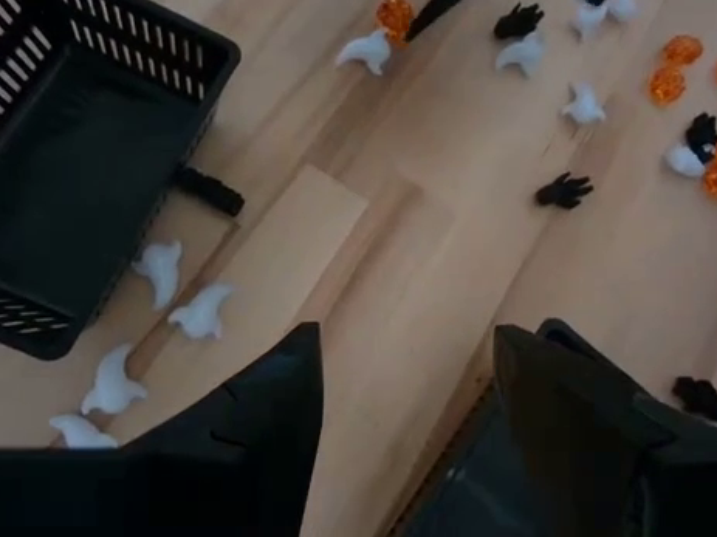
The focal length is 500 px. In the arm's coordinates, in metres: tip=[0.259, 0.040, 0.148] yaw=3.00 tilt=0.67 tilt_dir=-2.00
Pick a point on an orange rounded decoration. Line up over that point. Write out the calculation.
Orange rounded decoration: at (683, 50)
Going straight down, the gripper lands at: (330, 387)
Error right in the image ≈ 0.239 m
Error up in the image ≈ 0.227 m
Image right, in the arm's axes = (cos(yaw), sin(yaw)) = (cos(3.00), sin(3.00)) = (-0.990, 0.141)
Image up, in the arm's axes = (-sin(yaw), cos(yaw)) = (-0.141, -0.990)
Move = error right × image right + error up × image up = 0.239 × (-0.990, 0.141) + 0.227 × (-0.141, -0.990) = (-0.269, -0.191) m
Target = tip + move = (0.259, 0.040) + (-0.269, -0.191) = (-0.010, -0.151) m
Distance to move = √((-0.269)² + (-0.191)²) = 0.330 m
Already lined up (within 0.02 m)? 0.330 ≥ 0.02, so no
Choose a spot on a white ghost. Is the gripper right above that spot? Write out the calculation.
White ghost: at (197, 316)
Going straight down, the gripper lands at: (330, 387)
Error right in the image ≈ -0.067 m
Error up in the image ≈ 0.034 m
Image right, in the arm's axes = (cos(yaw), sin(yaw)) = (cos(3.00), sin(3.00)) = (-0.990, 0.141)
Image up, in the arm's axes = (-sin(yaw), cos(yaw)) = (-0.141, -0.990)
Move = error right × image right + error up × image up = -0.067 × (-0.990, 0.141) + 0.034 × (-0.141, -0.990) = (0.062, -0.043) m
Target = tip + move = (0.259, 0.040) + (0.062, -0.043) = (0.321, -0.003) m
Distance to move = √(0.062² + (-0.043)²) = 0.075 m
Lined up (within 0.02 m)? 0.075 ≥ 0.02, so no
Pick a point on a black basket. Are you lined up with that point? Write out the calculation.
Black basket: at (50, 92)
Going straight down, the gripper lands at: (330, 387)
Error right in the image ≈ -0.150 m
Error up in the image ≈ 0.148 m
Image right, in the arm's axes = (cos(yaw), sin(yaw)) = (cos(3.00), sin(3.00)) = (-0.990, 0.141)
Image up, in the arm's axes = (-sin(yaw), cos(yaw)) = (-0.141, -0.990)
Move = error right × image right + error up × image up = -0.150 × (-0.990, 0.141) + 0.148 × (-0.141, -0.990) = (0.128, -0.168) m
Target = tip + move = (0.259, 0.040) + (0.128, -0.168) = (0.387, -0.128) m
Distance to move = √(0.128² + (-0.168)²) = 0.211 m
Lined up (within 0.02 m)? 0.211 ≥ 0.02, so no
